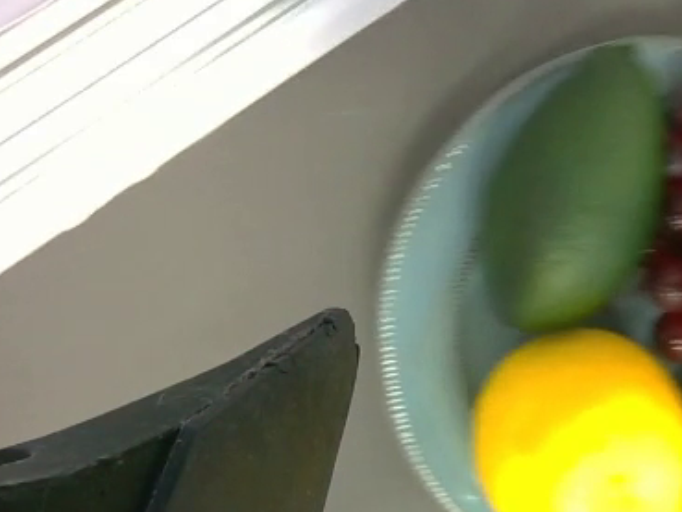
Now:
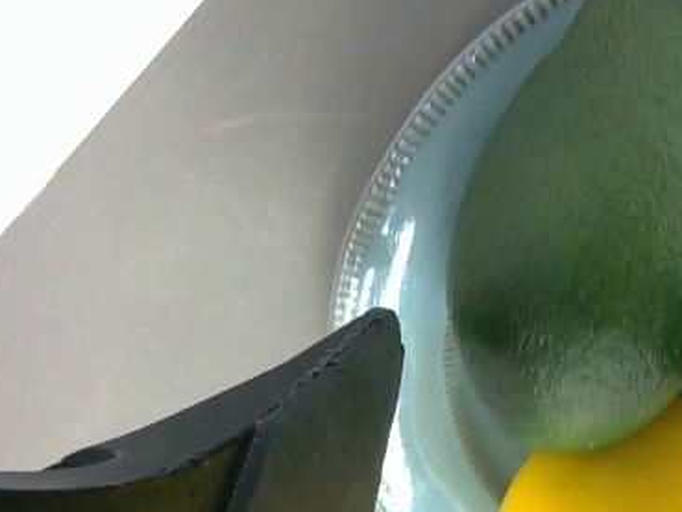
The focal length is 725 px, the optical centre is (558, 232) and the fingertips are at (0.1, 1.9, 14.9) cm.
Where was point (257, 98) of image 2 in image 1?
[363, 99]
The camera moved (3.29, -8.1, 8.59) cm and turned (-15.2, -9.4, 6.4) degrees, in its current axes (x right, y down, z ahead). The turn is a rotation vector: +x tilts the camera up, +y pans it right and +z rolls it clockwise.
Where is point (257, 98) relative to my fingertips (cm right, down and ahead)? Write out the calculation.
In image 1: (363, 99)
Lens distortion: small
Without the rotation = (363, 99) rotated by (15.2, 9.4, -6.4) degrees = (450, -89)
Disparity in x = 450 - 257 = 193 px
Pixels from centre = 450 - 558 = -108 px
Depth = (focal length × move right - pixels from centre × move ahead) / disparity = (725 × 3.29 - (-108) × 8.59) / 193 = (2385.25 - (-927.72)) / 193 = 3312.97 / 193 = 17.2 cm
Right of the camera = (x - centre x) × depth / focal length = (257 - 558) × 17.2 / 725 = -7.1 cm
Down from the camera = (y - centre y) × depth / focal length = (98 - 232) × 17.2 / 725 = -3.2 cm
Offset = (right, down, depth) - fingertips = (-7.1, -3.2, 17.2) - (0.1, 1.9, 14.9) = (-7.2, -5.1, 2.3) cm
Between the fingers? no
